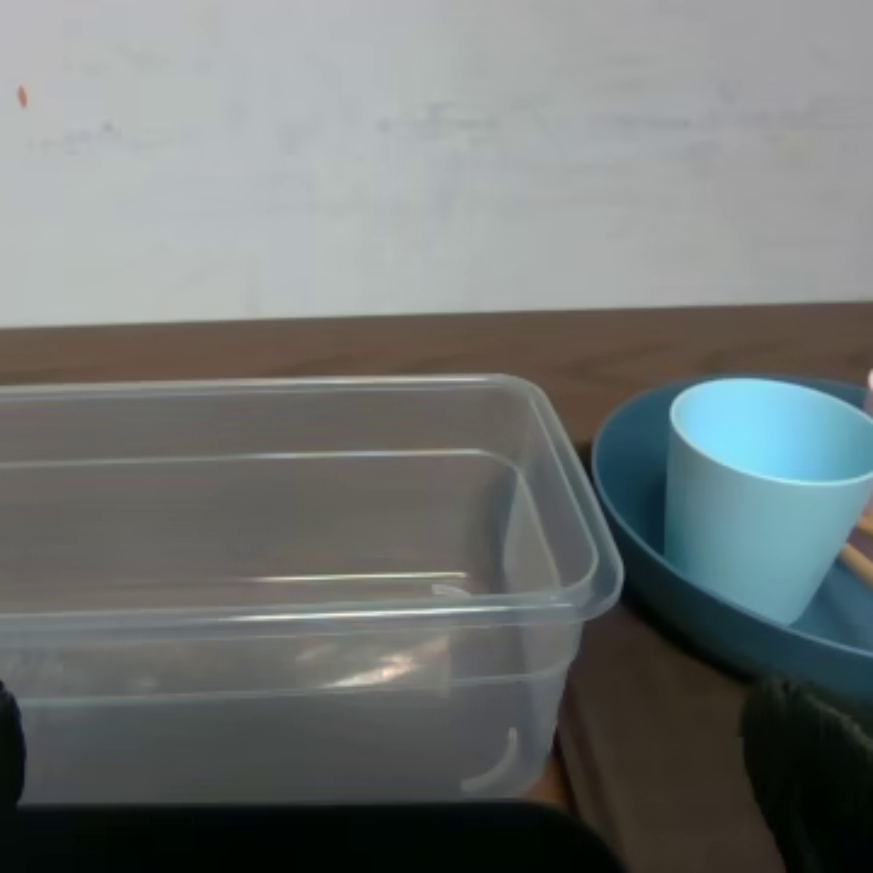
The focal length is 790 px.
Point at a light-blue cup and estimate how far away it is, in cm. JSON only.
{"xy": [779, 449], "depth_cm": 32.3}
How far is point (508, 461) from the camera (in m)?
0.319
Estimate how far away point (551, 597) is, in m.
0.209
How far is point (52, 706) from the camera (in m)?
0.223
